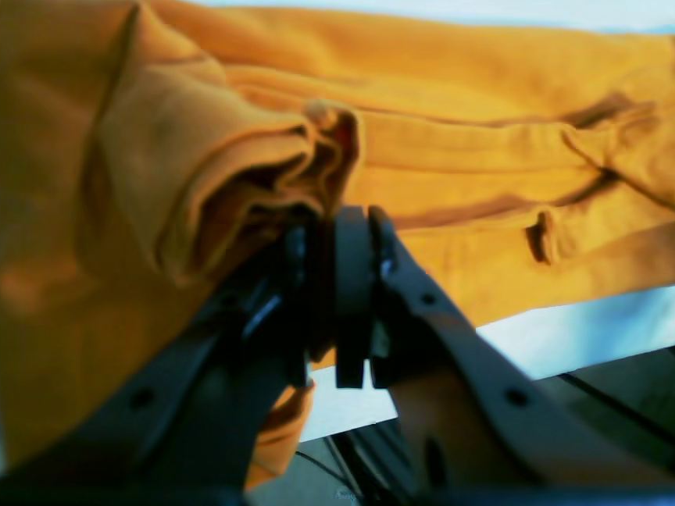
camera range to the t-shirt @ column 451, row 130 = 20.6 cm
the point at column 615, row 272/the point at column 12, row 447 closer to camera = the point at column 12, row 447
the point at column 205, row 155 depth estimate = 10.6 cm
farthest of the point at column 572, row 211 and the point at column 371, row 269 = the point at column 572, row 211
the point at column 76, row 45 depth from viewpoint = 13.7 cm
